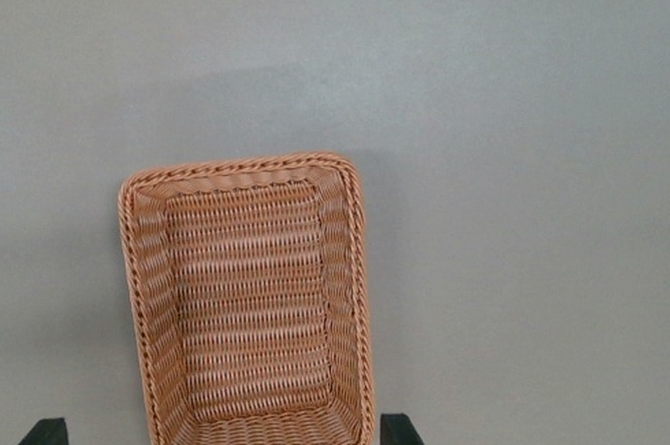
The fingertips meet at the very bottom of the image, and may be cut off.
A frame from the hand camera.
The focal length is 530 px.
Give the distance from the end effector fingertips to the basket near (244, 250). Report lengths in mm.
434
